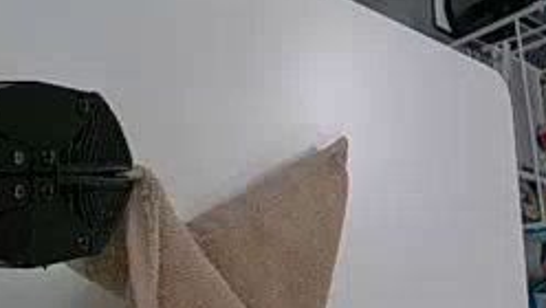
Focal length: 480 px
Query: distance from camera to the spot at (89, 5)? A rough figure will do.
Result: 0.32 m.
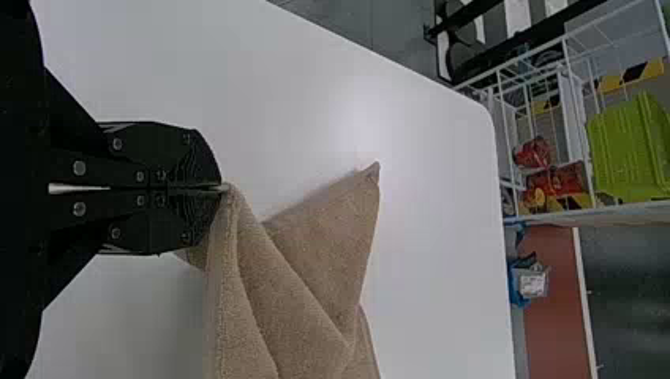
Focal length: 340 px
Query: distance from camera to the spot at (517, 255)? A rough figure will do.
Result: 2.10 m.
